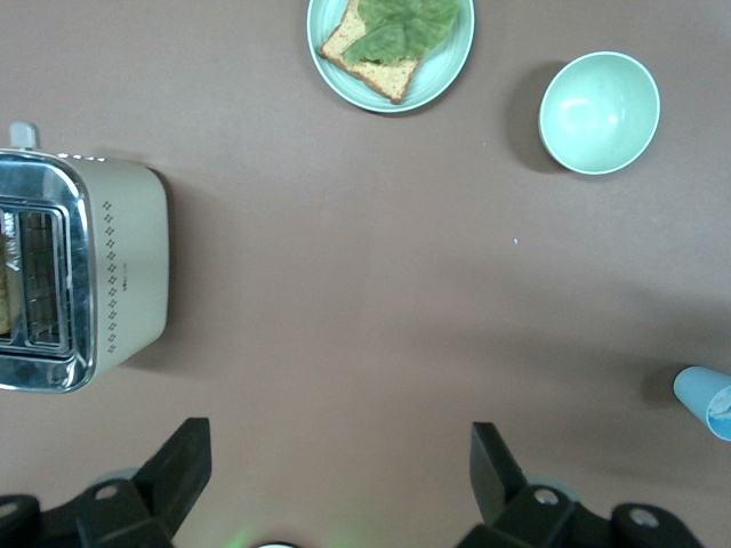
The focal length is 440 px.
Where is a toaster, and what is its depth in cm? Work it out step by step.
Pixel: (85, 244)
Endpoints: (84, 155), (84, 385)
Span in pixels = 385 − 155 = 230 px
Real span ≈ 24.6 cm
Distance from the camera = focal length × real span ÷ span in pixels = 440 × 24.6 ÷ 230 = 47.1 cm
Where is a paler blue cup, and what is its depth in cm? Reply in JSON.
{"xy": [701, 388], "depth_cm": 55.8}
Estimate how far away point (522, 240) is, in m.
0.590
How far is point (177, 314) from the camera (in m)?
0.631
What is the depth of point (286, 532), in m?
0.695
